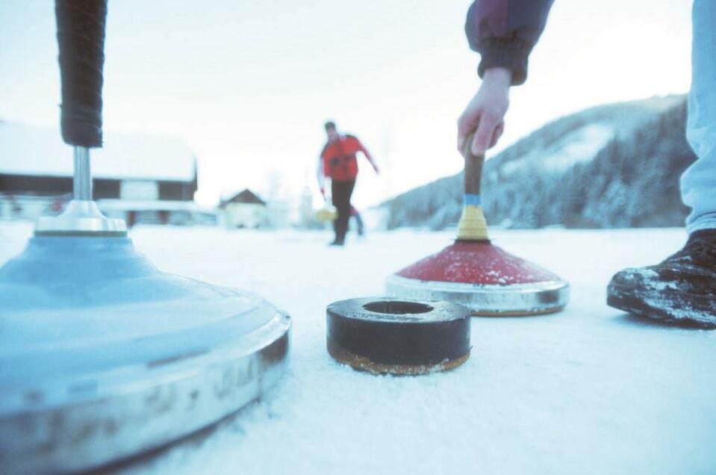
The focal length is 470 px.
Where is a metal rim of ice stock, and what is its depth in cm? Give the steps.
Pixel: (487, 296)
Opposite edges: (385, 287), (567, 300)
Size in the image = √((567 - 385)² + (300 - 287)²) = 182 px
True size ≈ 25.4 cm
Depth = focal length · true size / size in the image = 470 · 25.4 / 182 = 65.6 cm
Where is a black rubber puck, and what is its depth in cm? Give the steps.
Pixel: (399, 334)
Opposite edges: (327, 331), (469, 339)
Size in the image = √((469 - 327)² + (339 - 331)²) = 142 px
True size ≈ 12.9 cm
Depth = focal length · true size / size in the image = 470 · 12.9 / 142 = 42.7 cm
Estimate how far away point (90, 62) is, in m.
0.387
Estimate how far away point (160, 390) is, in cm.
30.1
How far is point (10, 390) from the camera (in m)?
0.272
